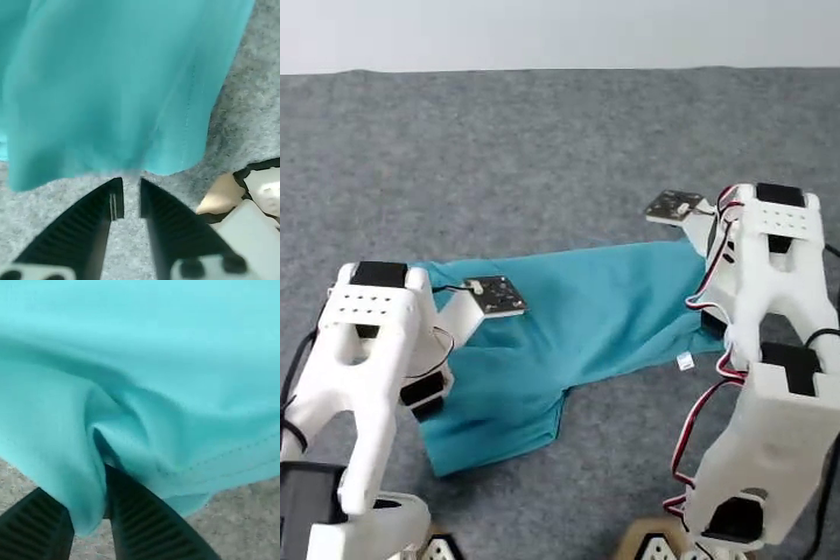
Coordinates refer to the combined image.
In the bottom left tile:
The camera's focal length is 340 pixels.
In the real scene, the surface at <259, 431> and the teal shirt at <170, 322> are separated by 1.9 inches, point to point.
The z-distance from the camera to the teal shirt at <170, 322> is 4.4 inches.
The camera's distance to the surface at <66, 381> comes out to 4.9 inches.
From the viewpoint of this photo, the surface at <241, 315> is 4.3 inches away.
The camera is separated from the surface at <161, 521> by 3.8 inches.
